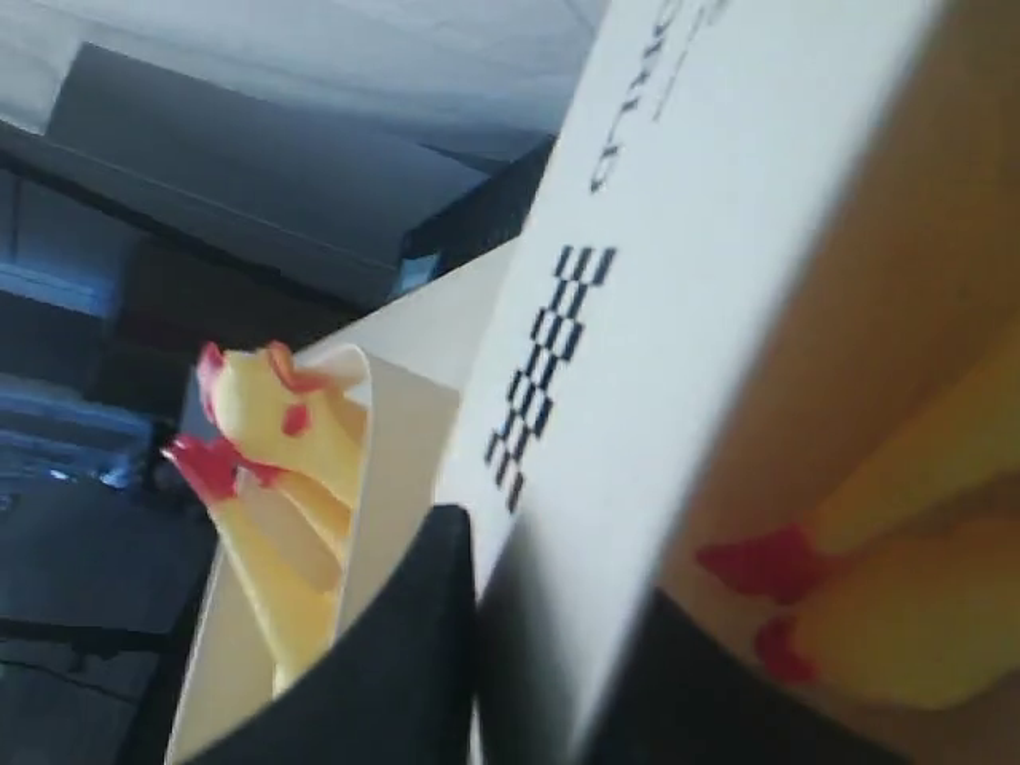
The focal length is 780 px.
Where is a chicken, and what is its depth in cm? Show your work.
Location: (912, 625)
Opposite edges: (887, 541), (887, 703)
Size in pixels = 703 - 541 = 162 px
True size ≈ 3.1 cm
Depth = focal length · true size / size in pixels = 780 · 3.1 / 162 = 14.9 cm
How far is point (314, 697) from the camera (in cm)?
7.0
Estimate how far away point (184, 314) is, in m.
1.710
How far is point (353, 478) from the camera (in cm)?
40.2
